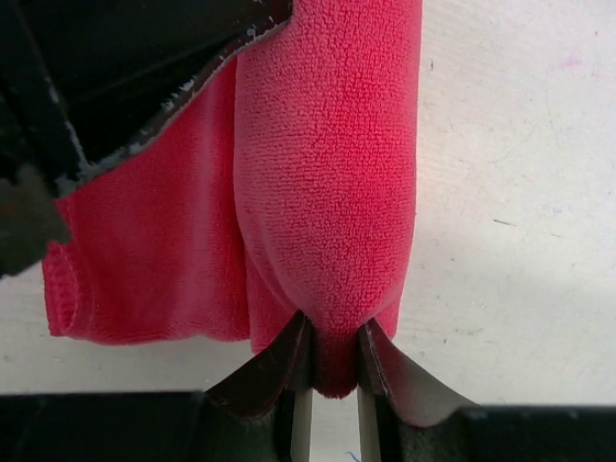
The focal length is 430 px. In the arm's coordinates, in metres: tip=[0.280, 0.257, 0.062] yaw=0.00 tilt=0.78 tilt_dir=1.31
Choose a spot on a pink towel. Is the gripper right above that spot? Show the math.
Pink towel: pixel (268, 207)
Where the gripper would land: (335, 322)
Gap right in the picture ~ -0.023 m
Gap up in the picture ~ 0.039 m
Picture right, in the arm's axes = (cos(yaw), sin(yaw)) = (cos(0.00), sin(0.00)) = (1.000, 0.000)
Picture up, in the arm's axes = (-sin(yaw), cos(yaw)) = (0.000, 1.000)
Move = gap right * picture right + gap up * picture up = -0.023 * (1.000, 0.000) + 0.039 * (0.000, 1.000) = (-0.023, 0.039) m
New position = tip + move = (0.280, 0.257) + (-0.023, 0.039) = (0.257, 0.296) m
Distance to move = sqrt((-0.023)**2 + 0.039**2) = 0.045 m
Lined up (within 0.02 m)? 0.045 >= 0.02, so no
